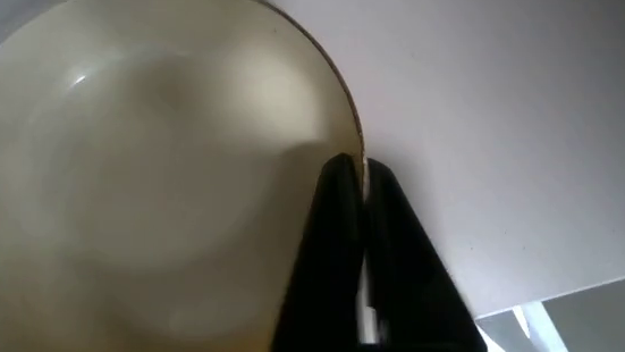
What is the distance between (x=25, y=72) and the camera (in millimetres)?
143

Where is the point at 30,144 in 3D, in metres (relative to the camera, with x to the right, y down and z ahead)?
(-0.109, -0.012, 0.147)

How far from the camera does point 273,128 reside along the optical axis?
14.5cm

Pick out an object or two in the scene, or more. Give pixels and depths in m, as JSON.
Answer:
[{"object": "plate", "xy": [160, 168], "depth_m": 0.149}]

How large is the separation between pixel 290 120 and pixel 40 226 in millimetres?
106

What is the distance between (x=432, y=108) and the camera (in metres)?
0.129

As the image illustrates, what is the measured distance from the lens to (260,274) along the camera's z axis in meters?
0.145

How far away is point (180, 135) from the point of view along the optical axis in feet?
0.490

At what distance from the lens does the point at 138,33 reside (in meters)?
0.145

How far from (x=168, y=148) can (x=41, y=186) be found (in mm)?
51

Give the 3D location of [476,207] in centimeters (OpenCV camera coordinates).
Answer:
(5.8, 1.1, 12.8)

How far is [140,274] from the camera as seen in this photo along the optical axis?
0.149m

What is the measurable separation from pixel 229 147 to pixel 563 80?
0.405ft

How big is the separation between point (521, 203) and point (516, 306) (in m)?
0.037

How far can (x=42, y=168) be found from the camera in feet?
0.487
